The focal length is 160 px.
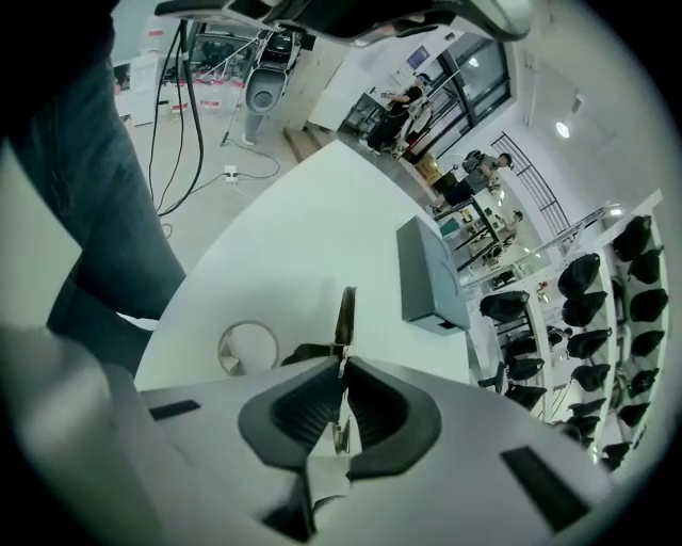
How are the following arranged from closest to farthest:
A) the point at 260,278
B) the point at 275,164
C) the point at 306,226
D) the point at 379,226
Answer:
1. the point at 260,278
2. the point at 306,226
3. the point at 379,226
4. the point at 275,164

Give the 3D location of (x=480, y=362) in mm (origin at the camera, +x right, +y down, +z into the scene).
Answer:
(818, 523, 720)

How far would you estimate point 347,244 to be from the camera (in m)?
0.288

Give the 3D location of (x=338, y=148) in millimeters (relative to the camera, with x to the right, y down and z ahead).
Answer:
(-18, -453, 492)

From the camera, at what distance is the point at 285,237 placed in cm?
22.2

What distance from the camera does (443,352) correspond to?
0.315 meters

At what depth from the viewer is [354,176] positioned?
44.0cm

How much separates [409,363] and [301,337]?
0.647 ft

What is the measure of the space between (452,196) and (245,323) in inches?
126.49

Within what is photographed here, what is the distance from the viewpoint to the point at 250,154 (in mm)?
1274

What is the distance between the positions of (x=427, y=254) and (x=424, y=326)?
14.2cm

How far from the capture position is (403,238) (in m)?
0.373

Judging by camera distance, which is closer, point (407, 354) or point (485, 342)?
point (407, 354)

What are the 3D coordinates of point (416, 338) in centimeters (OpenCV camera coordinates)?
(13.9, 12.2, 28.2)

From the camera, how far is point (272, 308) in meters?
0.174

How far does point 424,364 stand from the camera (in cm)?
26.7

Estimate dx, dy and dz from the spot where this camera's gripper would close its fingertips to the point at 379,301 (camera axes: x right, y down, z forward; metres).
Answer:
(0.070, -0.007, 0.165)

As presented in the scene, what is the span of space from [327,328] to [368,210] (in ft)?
1.003

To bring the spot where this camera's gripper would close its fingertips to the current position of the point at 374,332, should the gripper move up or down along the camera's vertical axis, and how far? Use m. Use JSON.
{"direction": "down", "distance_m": 0.035}

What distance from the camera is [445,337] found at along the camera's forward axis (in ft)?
1.119

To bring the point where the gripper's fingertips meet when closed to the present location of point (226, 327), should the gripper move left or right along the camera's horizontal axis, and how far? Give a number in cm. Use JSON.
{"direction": "left", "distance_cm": 11.3}

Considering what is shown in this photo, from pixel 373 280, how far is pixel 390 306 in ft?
0.183

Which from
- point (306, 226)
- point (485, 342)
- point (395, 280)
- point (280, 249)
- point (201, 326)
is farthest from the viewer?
point (485, 342)

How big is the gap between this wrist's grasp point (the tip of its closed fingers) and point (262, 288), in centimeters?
11.8

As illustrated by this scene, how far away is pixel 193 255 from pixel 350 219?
1034 millimetres

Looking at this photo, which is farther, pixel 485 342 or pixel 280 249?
pixel 485 342
